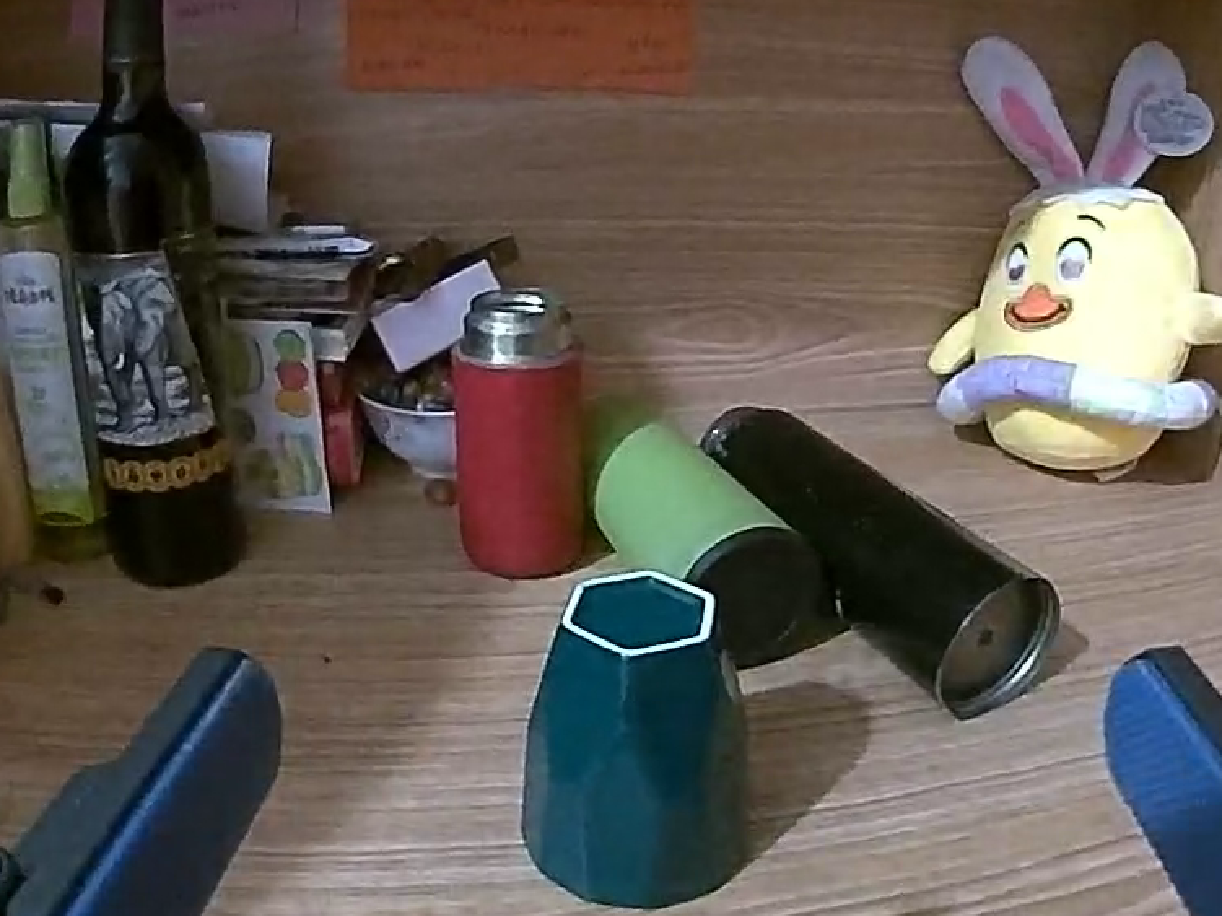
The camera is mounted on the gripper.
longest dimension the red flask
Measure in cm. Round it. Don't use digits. Thirteen centimetres.
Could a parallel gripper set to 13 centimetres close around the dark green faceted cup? Yes.
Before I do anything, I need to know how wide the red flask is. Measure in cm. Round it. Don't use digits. Six centimetres.
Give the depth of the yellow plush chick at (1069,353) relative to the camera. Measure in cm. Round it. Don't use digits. Fifty-five centimetres.
